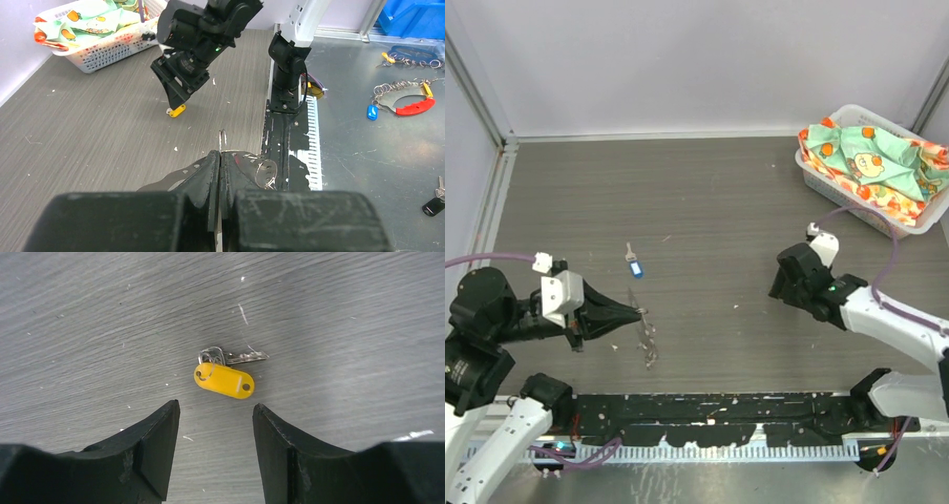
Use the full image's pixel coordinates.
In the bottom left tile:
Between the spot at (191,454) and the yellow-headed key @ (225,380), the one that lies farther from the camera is the spot at (191,454).
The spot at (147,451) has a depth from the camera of 8.7 cm.
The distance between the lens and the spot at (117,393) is 20.6 cm.
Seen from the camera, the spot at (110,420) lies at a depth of 21.3 cm.
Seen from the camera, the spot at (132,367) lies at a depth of 19.8 cm.
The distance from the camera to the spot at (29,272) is 20.3 cm.
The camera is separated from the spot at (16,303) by 21.2 cm.
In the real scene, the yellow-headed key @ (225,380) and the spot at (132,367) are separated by 8.4 cm, point to point.
